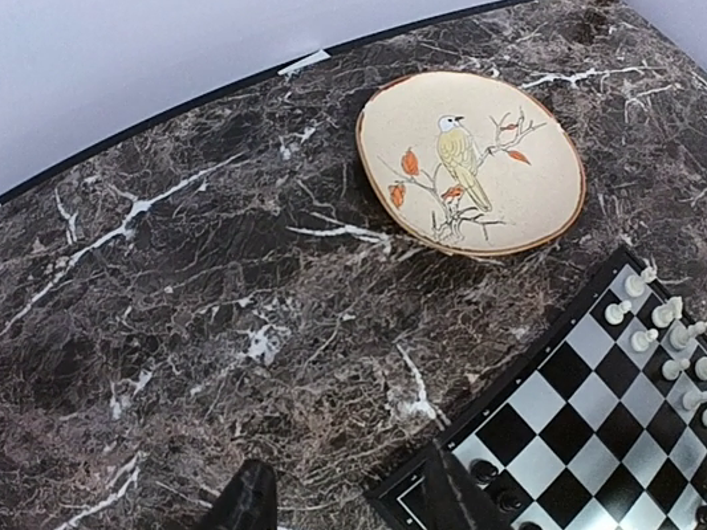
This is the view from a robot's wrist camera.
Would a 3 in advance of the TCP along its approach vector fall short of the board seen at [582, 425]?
Yep
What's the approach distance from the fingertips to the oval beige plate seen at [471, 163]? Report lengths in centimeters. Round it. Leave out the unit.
31
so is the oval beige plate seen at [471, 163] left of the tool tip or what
Nope
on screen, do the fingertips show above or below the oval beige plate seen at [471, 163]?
Below
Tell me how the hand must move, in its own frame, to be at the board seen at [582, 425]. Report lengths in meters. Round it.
right 0.16, down 0.14, forward 0.13
